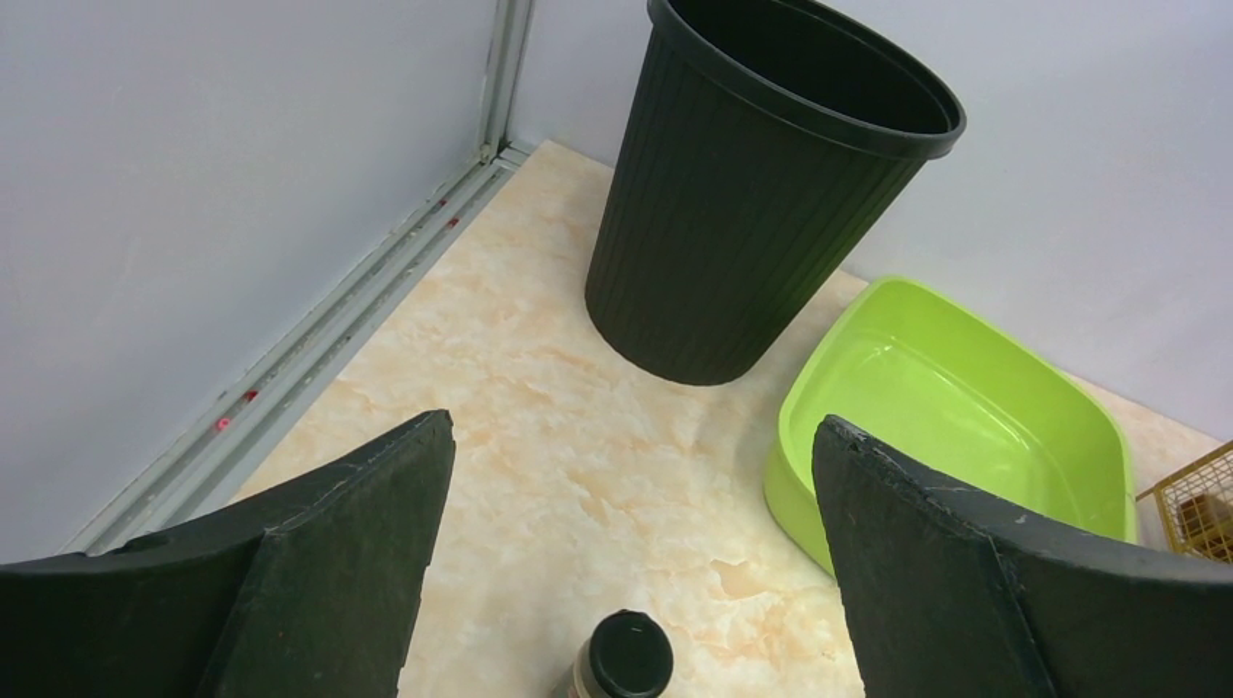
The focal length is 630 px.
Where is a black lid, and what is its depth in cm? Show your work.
Position in the image: (631, 650)
Edge pixels: (589, 654), (671, 654)
Span in the image = 671 - 589 = 82 px
Real span ≈ 3.8 cm
Depth = focal length · real span / span in the image = 630 · 3.8 / 82 = 29.2 cm
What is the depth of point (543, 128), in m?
0.770
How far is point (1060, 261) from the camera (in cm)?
70.6
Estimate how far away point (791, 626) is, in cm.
43.7
